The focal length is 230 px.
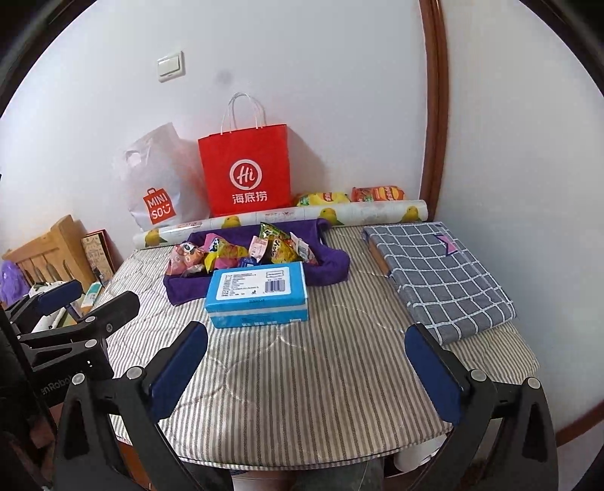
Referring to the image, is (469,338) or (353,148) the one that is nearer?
(469,338)

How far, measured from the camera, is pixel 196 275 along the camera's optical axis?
436 mm

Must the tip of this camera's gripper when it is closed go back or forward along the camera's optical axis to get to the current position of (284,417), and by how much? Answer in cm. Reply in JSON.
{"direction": "forward", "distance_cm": 10.3}

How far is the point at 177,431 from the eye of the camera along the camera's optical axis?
0.199m

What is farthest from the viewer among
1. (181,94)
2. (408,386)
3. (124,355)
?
(181,94)

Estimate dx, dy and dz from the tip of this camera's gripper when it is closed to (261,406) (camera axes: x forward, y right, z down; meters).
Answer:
(0.114, -0.058, 0.150)

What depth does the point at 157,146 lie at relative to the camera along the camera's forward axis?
0.444 m

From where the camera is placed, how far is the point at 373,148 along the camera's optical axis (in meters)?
0.654

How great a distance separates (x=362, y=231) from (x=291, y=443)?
1.573 ft

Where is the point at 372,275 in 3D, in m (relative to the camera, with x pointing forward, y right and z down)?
(0.447, 0.129, 0.036)

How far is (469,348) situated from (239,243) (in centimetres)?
54.6

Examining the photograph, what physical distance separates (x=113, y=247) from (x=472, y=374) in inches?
44.19

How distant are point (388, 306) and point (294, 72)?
632 mm

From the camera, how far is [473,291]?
0.356m

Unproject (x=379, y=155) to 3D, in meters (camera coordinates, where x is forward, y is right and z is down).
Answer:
(0.668, 0.231, -0.324)

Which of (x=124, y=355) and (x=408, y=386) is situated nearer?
(x=408, y=386)

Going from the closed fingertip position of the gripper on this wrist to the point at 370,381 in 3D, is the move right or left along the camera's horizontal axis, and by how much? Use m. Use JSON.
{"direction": "right", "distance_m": 0.081}

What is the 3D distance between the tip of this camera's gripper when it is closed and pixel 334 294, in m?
0.287

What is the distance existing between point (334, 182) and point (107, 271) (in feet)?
3.208

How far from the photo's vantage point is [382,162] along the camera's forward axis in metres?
0.682

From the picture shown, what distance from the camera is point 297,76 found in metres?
0.504

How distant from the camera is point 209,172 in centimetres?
54.4

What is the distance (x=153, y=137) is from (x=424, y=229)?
0.719 meters

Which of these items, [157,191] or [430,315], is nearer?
[430,315]

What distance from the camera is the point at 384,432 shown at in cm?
20.6

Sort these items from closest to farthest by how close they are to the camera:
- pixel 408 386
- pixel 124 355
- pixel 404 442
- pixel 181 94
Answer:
pixel 404 442, pixel 408 386, pixel 124 355, pixel 181 94

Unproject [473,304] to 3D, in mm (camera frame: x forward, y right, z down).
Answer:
(327, 294, 84)
